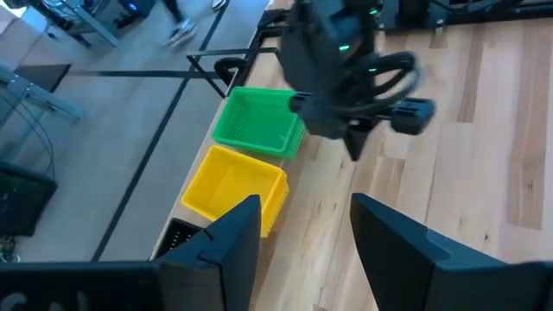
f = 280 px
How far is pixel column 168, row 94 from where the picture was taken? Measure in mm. 2295 mm
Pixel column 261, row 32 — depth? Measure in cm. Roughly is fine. 74 cm
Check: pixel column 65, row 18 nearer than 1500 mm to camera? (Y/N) N
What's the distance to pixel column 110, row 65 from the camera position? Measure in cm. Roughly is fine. 296 cm
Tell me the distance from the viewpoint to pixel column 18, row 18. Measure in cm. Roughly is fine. 353 cm
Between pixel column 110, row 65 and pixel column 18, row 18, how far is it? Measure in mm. 1788 mm
